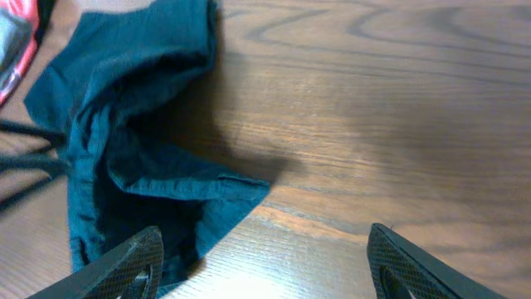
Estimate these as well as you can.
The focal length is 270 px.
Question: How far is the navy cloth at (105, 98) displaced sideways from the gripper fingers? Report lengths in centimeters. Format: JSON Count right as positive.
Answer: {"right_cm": -15.1}

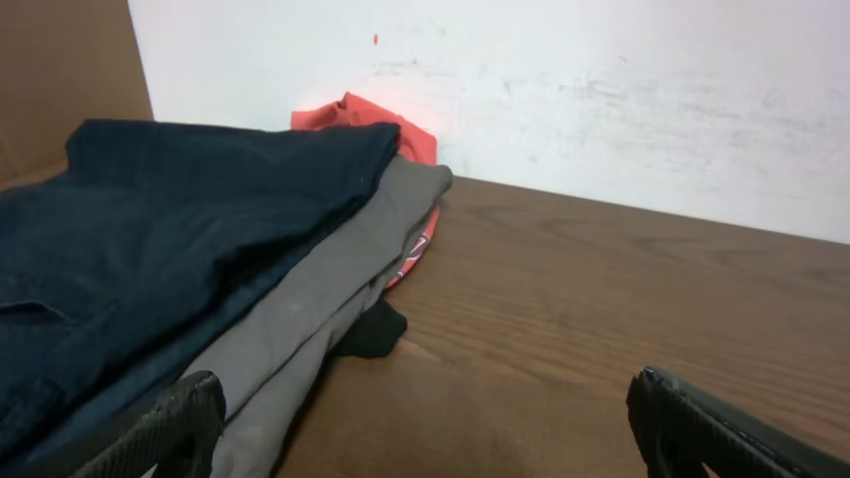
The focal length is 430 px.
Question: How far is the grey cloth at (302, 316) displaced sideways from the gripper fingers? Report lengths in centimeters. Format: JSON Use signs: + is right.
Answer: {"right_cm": -8.5}

